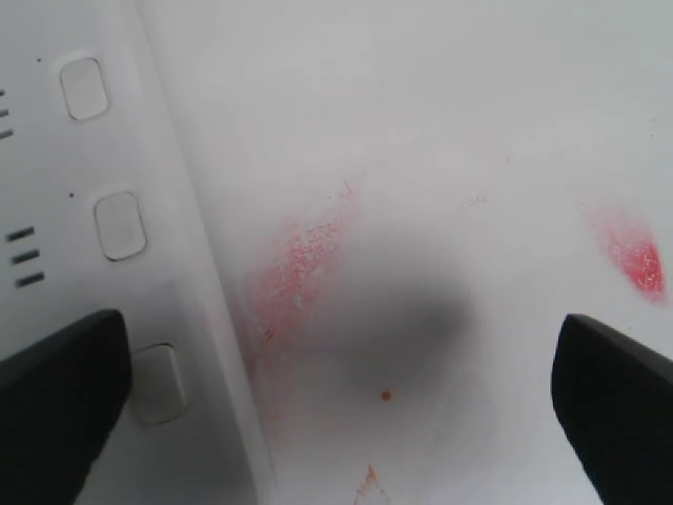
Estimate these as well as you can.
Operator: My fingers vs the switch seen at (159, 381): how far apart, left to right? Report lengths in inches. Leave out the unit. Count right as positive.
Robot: -1.7
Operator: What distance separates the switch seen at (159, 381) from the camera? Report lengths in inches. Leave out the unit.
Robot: 4.9
